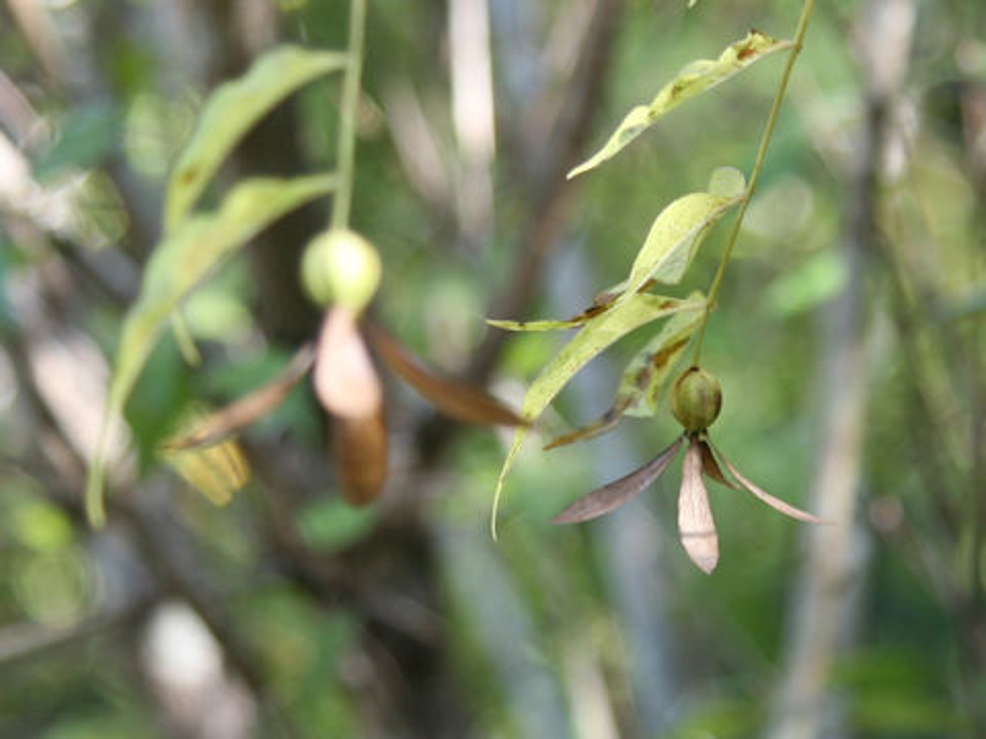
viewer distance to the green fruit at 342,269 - 22.4cm.
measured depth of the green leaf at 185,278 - 20.8cm.
